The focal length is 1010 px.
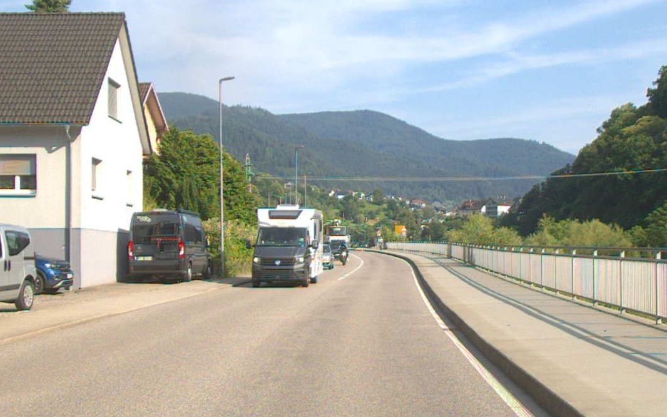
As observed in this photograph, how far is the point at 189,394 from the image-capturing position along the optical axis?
1037 centimetres

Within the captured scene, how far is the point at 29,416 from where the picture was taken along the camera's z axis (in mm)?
9118

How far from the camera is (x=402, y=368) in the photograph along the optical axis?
42.3ft

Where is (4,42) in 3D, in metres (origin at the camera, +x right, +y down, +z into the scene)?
(-11.38, -5.46, 35.77)

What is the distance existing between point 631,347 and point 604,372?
254 cm

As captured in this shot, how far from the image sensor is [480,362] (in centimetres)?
1346

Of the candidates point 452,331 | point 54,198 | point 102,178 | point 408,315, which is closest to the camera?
point 452,331

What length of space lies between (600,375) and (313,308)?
13984mm

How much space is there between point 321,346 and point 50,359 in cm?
401

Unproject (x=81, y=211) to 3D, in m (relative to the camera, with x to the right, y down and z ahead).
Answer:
(-7.95, 0.11, 32.26)

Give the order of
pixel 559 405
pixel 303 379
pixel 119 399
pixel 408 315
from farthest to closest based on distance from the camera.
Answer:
pixel 408 315 → pixel 303 379 → pixel 119 399 → pixel 559 405

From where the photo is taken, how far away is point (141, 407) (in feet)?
31.5

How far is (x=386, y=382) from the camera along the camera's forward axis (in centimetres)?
1148

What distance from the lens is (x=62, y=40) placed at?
35.8 meters

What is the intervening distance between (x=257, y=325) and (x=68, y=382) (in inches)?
310

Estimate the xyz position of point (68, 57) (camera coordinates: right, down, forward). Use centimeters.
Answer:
(-896, -486, 3483)

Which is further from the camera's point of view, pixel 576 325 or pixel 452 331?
pixel 452 331

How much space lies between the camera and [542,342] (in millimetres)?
14107

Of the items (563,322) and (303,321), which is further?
(303,321)

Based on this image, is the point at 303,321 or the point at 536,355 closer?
the point at 536,355

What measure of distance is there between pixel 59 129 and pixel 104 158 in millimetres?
2808

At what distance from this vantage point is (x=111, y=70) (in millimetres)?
36230

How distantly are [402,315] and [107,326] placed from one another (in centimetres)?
669
